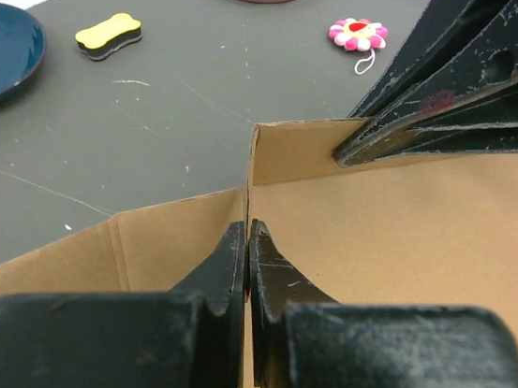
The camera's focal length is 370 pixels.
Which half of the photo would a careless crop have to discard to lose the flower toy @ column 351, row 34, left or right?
right
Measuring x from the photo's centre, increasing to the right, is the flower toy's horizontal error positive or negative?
positive
